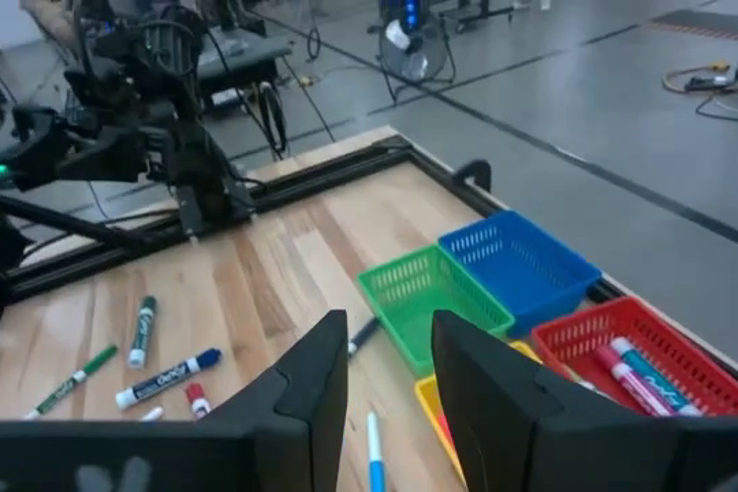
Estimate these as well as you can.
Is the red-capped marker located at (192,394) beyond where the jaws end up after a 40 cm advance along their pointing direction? nope
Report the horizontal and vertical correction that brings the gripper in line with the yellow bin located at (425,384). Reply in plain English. 6 cm to the right and 20 cm down should do it.
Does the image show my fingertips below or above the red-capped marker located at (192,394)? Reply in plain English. The fingertips appear above the red-capped marker located at (192,394) in the image.
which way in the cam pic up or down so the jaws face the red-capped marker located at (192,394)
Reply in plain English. Go down.
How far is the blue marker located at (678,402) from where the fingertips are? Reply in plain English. The blue marker located at (678,402) is 41 cm away.
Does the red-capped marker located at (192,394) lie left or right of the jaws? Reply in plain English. Easy: left.
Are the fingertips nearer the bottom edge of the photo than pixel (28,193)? Yep.
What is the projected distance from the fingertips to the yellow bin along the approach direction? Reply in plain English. About 23 cm, forward only.
